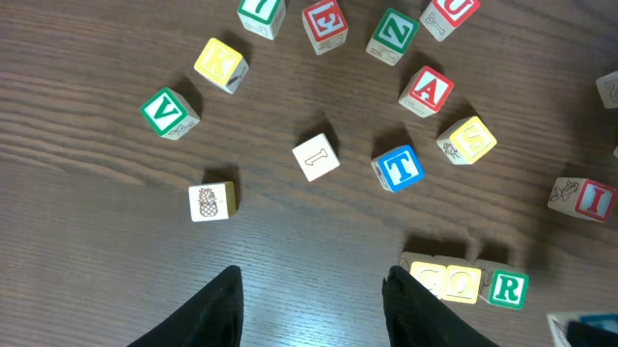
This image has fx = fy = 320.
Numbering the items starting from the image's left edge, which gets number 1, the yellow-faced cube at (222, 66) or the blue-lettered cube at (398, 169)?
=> the yellow-faced cube
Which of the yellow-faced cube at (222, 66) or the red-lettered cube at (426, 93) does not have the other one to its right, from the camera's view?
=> the red-lettered cube
